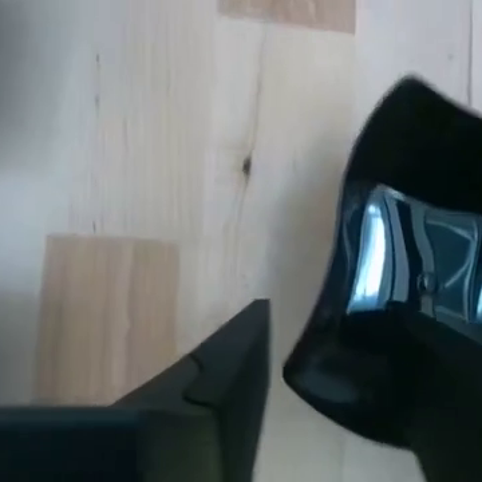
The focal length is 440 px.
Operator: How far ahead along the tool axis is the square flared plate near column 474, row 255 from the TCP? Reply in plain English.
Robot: Measured along the approach axis, the fingertips are short of the square flared plate near column 474, row 255 by 12 mm.
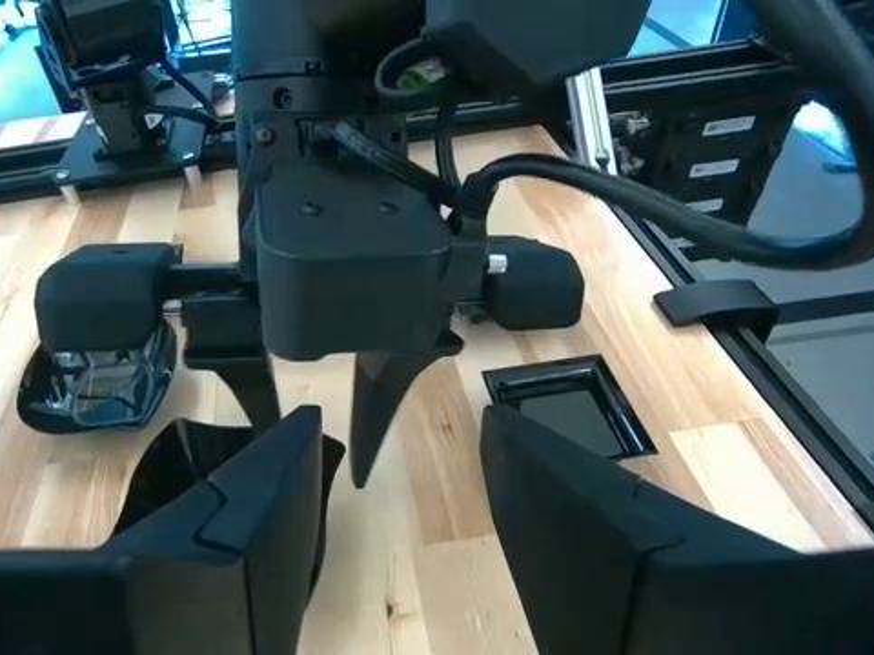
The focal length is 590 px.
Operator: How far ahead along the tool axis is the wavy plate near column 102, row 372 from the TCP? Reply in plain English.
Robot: Measured along the approach axis, the fingertips are short of the wavy plate near column 102, row 372 by 197 mm.
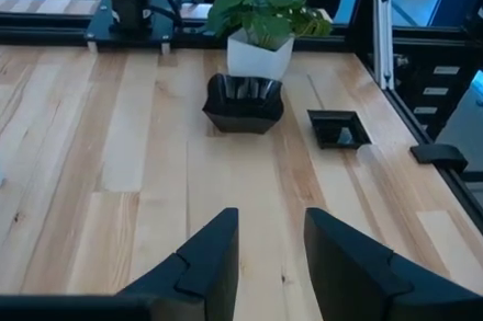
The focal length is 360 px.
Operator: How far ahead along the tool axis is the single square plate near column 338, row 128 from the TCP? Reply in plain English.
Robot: Measured along the approach axis, the fingertips are short of the single square plate near column 338, row 128 by 319 mm.
